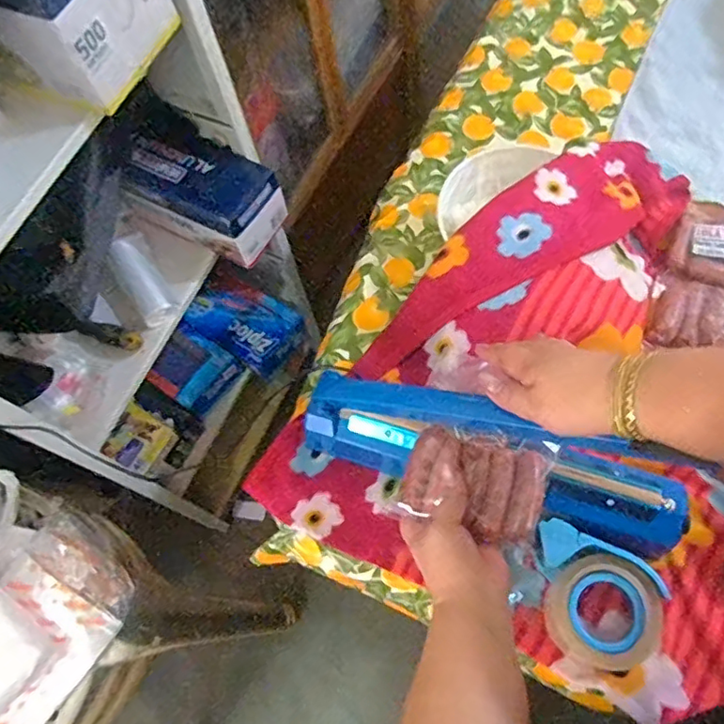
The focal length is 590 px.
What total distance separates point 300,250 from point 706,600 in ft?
3.04

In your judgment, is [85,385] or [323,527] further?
[85,385]

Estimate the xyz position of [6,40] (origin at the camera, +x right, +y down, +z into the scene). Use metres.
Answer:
(-0.323, -0.292, 0.579)

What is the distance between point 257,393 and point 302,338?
0.14 m

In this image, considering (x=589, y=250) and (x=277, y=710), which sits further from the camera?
(x=277, y=710)

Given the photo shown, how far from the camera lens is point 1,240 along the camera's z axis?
2.057 ft

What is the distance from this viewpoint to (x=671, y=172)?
2.457 feet

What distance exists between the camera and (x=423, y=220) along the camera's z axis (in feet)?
2.61

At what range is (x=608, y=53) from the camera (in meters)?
0.89

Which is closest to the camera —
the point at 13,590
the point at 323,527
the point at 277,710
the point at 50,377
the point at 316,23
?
the point at 323,527

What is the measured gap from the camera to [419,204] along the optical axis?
0.80 metres

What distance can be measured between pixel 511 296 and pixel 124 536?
0.68 m

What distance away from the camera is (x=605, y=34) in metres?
0.91

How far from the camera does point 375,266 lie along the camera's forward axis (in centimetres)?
77.7

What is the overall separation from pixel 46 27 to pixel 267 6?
53.3 cm

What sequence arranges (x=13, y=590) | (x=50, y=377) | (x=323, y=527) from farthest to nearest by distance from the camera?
(x=50, y=377) → (x=13, y=590) → (x=323, y=527)

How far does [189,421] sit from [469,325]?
623 mm

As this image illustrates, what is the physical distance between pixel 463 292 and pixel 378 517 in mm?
264

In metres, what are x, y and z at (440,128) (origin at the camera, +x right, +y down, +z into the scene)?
(0.115, -0.334, 0.854)

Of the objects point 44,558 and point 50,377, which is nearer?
point 44,558

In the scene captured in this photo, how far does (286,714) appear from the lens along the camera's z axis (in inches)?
46.70

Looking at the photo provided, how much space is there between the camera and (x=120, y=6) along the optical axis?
0.60m

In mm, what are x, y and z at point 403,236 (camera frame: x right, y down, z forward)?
(57, -166, 790)
